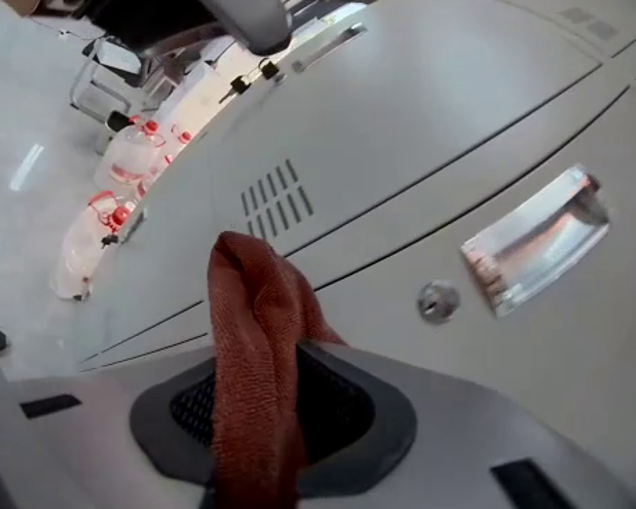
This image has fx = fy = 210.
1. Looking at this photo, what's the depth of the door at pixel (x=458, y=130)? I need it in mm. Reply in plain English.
Approximately 119 mm.
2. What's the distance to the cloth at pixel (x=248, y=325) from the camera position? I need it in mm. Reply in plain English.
Approximately 89 mm.
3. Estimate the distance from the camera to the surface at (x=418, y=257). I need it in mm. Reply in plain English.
Approximately 117 mm.
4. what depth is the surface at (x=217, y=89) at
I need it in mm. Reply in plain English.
That's 941 mm.
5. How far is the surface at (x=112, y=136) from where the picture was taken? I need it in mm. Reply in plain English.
Looks like 800 mm.
